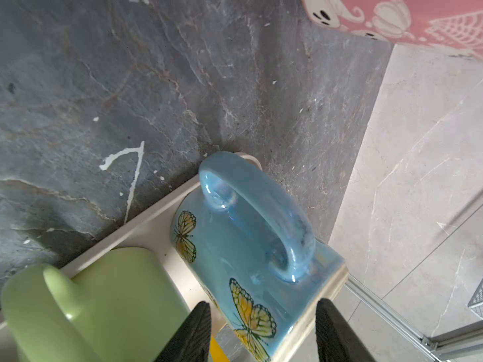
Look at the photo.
With image rows numbered from the top starting at zero, is the row number of the butterfly mug located at (246, 242) larger than that of the bottom-up green mug located at (85, 314)?

no

For the butterfly mug located at (246, 242) to have a larger x coordinate than the bottom-up green mug located at (85, 314), which way must the x-axis increase across the image: left or right?

right

To separate the bottom-up green mug located at (85, 314) from the butterfly mug located at (246, 242) by inserting the gripper between them, on which side of the butterfly mug located at (246, 242) does it enter in the image, right or left?

left

Compared with the bottom-up green mug located at (85, 314), does the butterfly mug located at (246, 242) have more room between it and the photo's bottom edge?

yes

